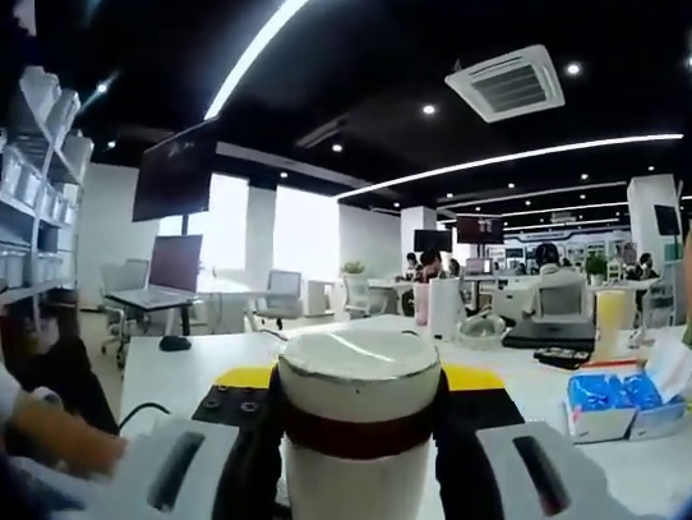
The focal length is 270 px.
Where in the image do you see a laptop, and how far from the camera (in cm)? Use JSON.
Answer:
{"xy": [162, 277], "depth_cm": 94.6}

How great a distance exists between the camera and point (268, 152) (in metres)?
4.029

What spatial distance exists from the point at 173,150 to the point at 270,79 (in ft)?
7.106

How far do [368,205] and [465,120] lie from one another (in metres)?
3.757

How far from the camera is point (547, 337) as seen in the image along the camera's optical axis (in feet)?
1.966

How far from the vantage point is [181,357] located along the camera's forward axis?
57.7cm

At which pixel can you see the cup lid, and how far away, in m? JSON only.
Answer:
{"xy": [360, 394], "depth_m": 0.078}

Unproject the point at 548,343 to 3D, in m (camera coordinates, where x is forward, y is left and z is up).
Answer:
(0.584, -0.574, -0.250)

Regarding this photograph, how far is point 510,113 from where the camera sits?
214.5cm

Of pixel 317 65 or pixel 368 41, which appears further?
pixel 317 65

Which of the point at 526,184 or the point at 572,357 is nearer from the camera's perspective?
the point at 572,357

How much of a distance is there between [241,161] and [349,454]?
5.073 m

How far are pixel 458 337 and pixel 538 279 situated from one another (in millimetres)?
1482

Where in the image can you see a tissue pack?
[616,406]

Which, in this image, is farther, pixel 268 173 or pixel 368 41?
pixel 268 173

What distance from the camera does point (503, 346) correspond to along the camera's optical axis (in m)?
0.689

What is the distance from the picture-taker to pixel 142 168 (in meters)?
0.987

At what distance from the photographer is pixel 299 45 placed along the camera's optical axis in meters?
1.897

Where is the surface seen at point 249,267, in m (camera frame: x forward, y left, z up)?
(4.806, 1.797, -0.157)

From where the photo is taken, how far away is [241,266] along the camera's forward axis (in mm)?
4677
